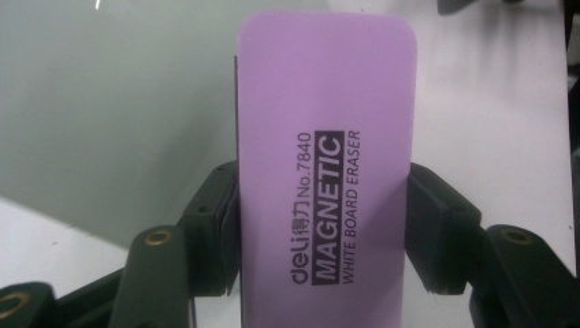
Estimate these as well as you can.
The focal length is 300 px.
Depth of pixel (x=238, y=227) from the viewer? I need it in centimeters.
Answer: 9 centimeters.
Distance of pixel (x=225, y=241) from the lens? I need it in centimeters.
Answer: Approximately 8 centimeters.
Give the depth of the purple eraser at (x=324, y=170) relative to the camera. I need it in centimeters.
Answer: The depth is 8 centimeters.
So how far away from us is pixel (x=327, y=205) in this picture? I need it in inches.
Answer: Estimated at 3 inches.
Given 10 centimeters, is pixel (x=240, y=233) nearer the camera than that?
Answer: yes
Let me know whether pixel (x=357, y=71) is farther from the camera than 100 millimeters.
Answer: no
